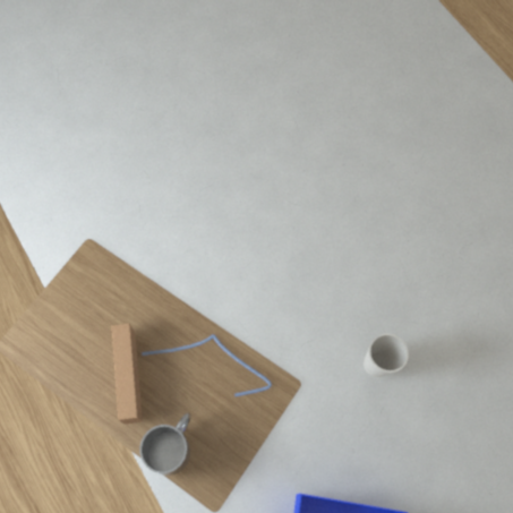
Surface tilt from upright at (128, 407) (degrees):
90
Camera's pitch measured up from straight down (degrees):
22
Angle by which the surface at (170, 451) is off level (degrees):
0
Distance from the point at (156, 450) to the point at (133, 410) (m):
0.094
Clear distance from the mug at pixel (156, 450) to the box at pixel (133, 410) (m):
0.034
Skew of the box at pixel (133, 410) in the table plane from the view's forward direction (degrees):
13
